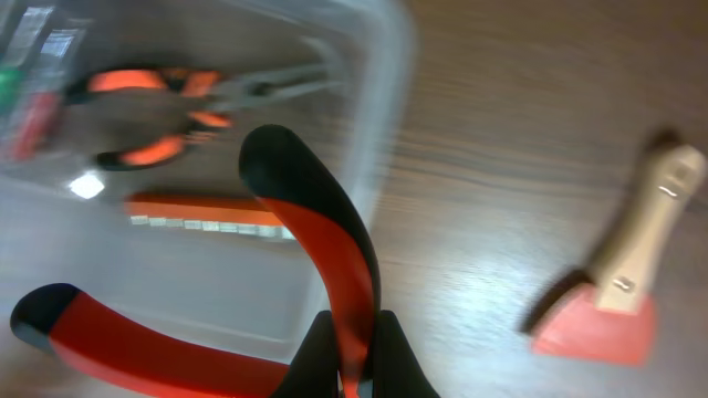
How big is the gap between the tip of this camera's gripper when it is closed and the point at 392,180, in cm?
17.2

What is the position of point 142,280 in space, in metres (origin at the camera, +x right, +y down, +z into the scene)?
(-0.169, 0.067, 0.288)

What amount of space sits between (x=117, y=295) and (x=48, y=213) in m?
0.082

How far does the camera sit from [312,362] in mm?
66

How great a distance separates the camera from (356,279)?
3.08 inches

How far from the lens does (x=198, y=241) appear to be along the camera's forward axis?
0.276 m

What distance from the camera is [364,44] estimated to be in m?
0.226

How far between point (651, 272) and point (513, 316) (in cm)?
11.1

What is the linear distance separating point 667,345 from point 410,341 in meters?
0.222

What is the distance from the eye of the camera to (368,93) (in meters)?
0.236

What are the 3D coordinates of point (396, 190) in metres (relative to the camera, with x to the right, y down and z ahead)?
(0.033, -0.005, 0.260)

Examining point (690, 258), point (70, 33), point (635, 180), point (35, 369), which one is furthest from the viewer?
point (35, 369)

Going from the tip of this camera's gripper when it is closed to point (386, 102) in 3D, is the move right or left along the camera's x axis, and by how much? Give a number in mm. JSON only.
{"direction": "right", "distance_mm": 24}

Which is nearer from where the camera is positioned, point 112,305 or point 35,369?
point 112,305

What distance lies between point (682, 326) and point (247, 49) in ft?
1.334

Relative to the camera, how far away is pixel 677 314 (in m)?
0.295

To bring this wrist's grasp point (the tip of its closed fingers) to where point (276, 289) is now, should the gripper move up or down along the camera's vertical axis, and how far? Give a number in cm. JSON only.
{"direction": "down", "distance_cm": 3.9}

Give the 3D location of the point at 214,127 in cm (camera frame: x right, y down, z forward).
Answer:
(-9.3, -4.8, 24.5)

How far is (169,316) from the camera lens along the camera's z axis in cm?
30.1

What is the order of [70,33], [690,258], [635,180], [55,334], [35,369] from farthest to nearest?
[35,369]
[690,258]
[635,180]
[70,33]
[55,334]

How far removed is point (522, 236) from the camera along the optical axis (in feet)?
0.891

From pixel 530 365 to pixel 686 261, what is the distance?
148 millimetres

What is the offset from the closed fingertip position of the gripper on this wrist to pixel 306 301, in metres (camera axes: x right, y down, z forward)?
(-0.036, 0.050, 0.199)

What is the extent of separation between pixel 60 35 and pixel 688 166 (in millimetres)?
415

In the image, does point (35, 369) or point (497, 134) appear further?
point (35, 369)

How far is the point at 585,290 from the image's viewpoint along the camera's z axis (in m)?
0.273

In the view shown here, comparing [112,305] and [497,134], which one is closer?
[497,134]
